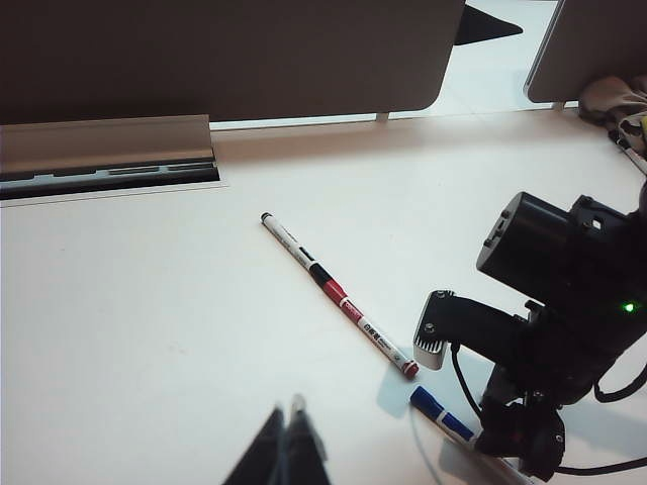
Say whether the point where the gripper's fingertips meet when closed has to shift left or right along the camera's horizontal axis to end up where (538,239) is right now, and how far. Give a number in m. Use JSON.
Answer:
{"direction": "right", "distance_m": 0.136}

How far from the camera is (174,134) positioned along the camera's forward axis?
713 millimetres

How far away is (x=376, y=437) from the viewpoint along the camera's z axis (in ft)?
1.404

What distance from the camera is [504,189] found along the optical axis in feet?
2.438

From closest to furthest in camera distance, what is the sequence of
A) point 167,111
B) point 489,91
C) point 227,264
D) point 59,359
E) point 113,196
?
point 59,359, point 227,264, point 113,196, point 167,111, point 489,91

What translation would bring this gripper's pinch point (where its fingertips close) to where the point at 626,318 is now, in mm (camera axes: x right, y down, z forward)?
(190, 8, 188)

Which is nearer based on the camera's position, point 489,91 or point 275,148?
point 275,148

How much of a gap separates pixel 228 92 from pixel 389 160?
282 millimetres

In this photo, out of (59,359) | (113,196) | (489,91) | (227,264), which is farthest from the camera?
(489,91)

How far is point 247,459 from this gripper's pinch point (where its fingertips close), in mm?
341

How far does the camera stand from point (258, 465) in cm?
7.9

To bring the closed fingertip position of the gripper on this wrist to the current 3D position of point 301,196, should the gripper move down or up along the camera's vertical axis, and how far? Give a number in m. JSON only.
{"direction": "up", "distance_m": 0.108}

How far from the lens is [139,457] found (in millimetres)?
395

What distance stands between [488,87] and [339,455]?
89.0cm

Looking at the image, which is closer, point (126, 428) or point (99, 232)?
point (126, 428)

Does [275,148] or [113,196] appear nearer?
[113,196]

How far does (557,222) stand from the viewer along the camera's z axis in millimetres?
283

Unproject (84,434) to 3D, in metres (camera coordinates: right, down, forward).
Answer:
(-0.217, 0.168, 0.404)

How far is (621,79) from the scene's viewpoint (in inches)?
36.41

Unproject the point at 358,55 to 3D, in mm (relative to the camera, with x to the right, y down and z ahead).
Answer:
(42, -305, 743)

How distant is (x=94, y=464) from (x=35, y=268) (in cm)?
25.8

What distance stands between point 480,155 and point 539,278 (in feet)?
1.863

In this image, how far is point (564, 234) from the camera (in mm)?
281

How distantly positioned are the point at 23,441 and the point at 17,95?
47.9 centimetres

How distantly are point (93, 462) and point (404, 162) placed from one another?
0.599 m

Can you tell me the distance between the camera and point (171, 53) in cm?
65.6

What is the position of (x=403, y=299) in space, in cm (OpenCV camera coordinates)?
(8.6, 6.7, 55.3)
